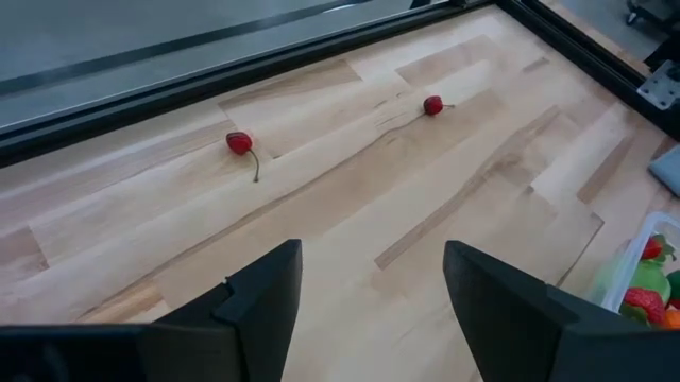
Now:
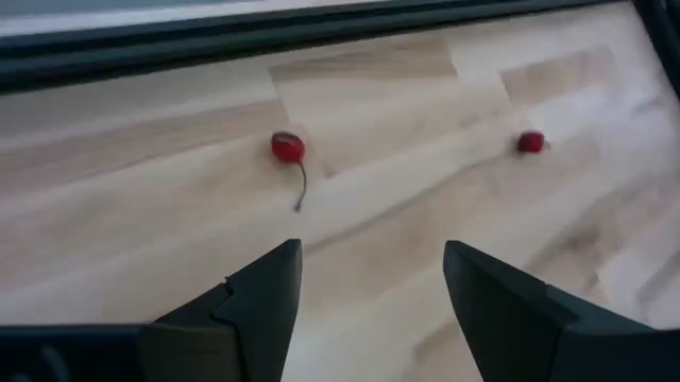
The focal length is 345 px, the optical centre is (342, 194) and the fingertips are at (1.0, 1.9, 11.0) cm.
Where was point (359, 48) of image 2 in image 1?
[281, 78]
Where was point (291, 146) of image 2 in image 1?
[241, 138]
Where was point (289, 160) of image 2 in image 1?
[243, 152]
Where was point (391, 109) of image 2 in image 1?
[315, 109]
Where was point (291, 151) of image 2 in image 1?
[242, 141]
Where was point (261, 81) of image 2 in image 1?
[214, 111]
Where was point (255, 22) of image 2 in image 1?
[204, 75]
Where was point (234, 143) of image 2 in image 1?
[200, 150]
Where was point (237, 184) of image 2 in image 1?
[207, 175]
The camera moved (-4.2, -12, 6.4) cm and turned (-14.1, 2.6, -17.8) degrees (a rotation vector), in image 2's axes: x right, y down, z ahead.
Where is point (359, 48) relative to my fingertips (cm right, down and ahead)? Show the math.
Same point in image 1: (281, 78)
Lens distortion: small
With the camera's turn undone = (281, 78) rotated by (14.1, -2.6, 17.8) degrees = (314, -46)
Disparity in y = -46 − 48 = -94 px
Pixels from centre = -46 − 194 = -240 px
Depth = (focal length × move down − pixels from centre × move ahead) / disparity = (345 × (-12) − (-240) × 6.4) / (-94) = (-4140 − (-1536)) / (-94) = -2604 / (-94) = 27.7 cm
Right of the camera = (x − centre x) × depth / focal length = (359 − 342) × 27.7 / 345 = 1.4 cm
Down from the camera = (y − centre y) × depth / focal length = (48 − 194) × 27.7 / 345 = -11.7 cm
Offset = (right, down, depth) − fingertips = (1.4, -11.7, 27.7) − (1.0, 1.9, 11.0) = (0.4, -13.6, 16.7) cm
Between the fingers? no
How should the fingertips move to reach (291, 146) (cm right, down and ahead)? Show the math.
Same point in image 1: (241, 138)
Lens distortion: small
With the camera's turn undone = (241, 138) rotated by (14.1, -2.6, 17.8) degrees = (253, 10)
Disparity in y = 10 − 146 = -136 px
Pixels from centre = 10 − 194 = -184 px
Depth = (focal length × move down − pixels from centre × move ahead) / disparity = (345 × (-12) − (-184) × 6.4) / (-136) = (-4140 − (-1177.6)) / (-136) = -2962.4 / (-136) = 21.8 cm
Right of the camera = (x − centre x) × depth / focal length = (291 − 342) × 21.8 / 345 = -3.2 cm
Down from the camera = (y − centre y) × depth / focal length = (146 − 194) × 21.8 / 345 = -3.0 cm
Offset = (right, down, depth) − fingertips = (-3.2, -3.0, 21.8) − (1.0, 1.9, 11.0) = (-4.2, -4.9, 10.8) cm
Between the fingers? no
